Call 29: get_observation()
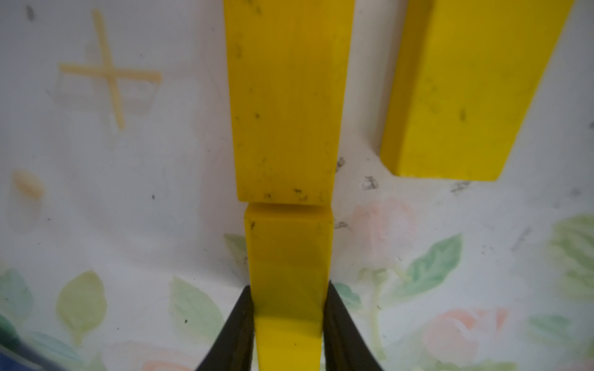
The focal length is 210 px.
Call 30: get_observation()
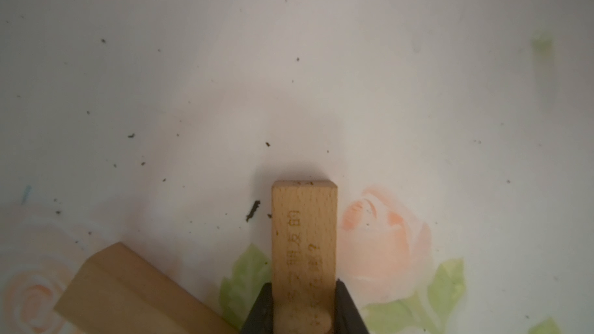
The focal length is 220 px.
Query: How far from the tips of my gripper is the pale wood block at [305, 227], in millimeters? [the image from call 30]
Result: 36 millimeters.
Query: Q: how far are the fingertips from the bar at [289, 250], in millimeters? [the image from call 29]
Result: 37 millimeters.
